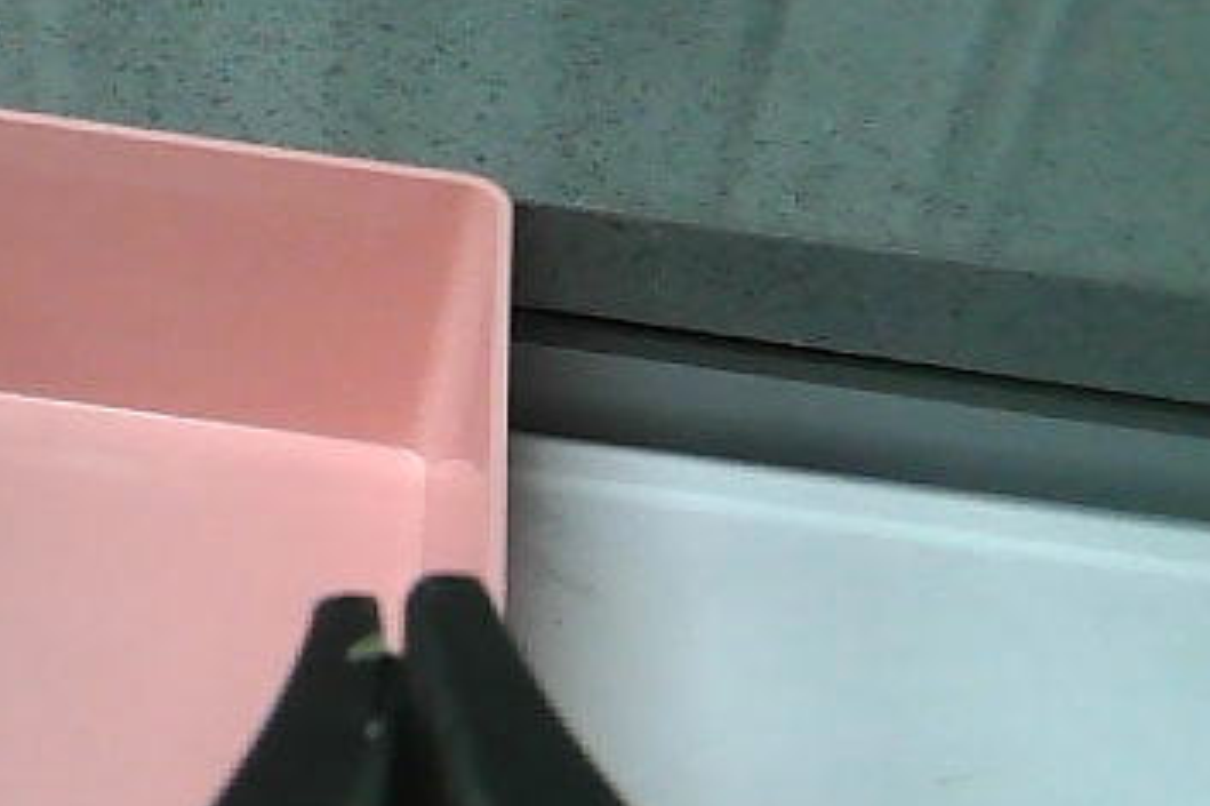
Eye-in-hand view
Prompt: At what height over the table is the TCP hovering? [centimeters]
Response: The drop is 26.2 cm.

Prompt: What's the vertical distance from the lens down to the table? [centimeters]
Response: It's 35.3 cm up.

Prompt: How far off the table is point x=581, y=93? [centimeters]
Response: It's 9.4 cm up.

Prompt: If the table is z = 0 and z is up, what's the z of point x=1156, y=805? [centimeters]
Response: It's 0.0 cm up.

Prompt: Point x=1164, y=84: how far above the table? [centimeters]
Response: It's 9.3 cm up.

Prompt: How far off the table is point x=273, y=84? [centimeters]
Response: It's 9.4 cm up.

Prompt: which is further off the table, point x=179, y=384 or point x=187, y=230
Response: It's point x=187, y=230.

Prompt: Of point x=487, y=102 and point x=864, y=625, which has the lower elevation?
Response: Point x=864, y=625 is lower.

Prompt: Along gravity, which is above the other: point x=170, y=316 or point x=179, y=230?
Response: It's point x=179, y=230.

